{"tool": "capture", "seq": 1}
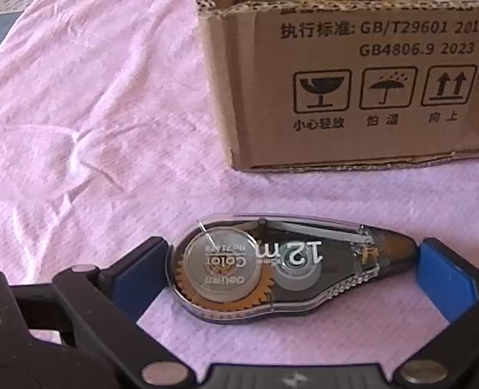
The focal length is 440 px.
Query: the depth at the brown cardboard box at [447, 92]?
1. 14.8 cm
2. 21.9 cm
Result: 1.
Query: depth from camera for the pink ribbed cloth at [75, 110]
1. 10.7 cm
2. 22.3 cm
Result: 2.
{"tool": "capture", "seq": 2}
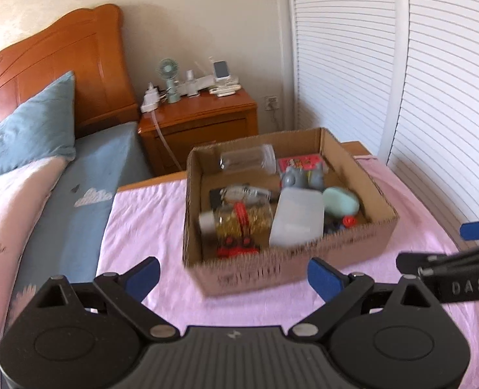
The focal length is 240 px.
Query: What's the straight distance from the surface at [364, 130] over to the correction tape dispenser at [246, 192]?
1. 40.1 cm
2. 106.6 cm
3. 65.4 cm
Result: 3.
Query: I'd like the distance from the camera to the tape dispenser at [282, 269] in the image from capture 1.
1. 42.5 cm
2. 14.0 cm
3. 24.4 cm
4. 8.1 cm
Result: 2.
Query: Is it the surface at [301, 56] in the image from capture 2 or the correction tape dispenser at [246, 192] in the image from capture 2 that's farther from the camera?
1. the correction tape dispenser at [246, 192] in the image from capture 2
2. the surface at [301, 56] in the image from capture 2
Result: 2.
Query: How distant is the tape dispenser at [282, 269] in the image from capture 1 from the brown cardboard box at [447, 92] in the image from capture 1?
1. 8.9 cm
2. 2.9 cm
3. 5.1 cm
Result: 1.
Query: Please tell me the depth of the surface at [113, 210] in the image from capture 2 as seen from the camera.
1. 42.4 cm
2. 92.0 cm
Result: 1.
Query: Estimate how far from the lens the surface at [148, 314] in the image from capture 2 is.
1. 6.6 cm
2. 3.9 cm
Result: 1.
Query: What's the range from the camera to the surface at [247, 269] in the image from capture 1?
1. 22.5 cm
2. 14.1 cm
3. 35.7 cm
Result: 2.
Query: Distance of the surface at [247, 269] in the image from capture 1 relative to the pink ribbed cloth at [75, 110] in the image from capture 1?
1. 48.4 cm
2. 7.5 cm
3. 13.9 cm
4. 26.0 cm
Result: 3.
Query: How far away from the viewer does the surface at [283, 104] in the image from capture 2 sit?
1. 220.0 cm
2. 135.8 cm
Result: 2.
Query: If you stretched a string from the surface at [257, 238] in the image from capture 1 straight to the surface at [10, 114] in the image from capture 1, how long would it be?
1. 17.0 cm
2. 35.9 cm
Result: 1.
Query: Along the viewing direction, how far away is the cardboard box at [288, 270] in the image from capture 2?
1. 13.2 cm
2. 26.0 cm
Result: 2.
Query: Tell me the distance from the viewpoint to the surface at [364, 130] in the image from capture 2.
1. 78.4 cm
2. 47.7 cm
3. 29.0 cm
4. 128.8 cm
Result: 1.
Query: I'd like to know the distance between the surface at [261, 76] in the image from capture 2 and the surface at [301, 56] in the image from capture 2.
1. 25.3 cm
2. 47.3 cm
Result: 1.
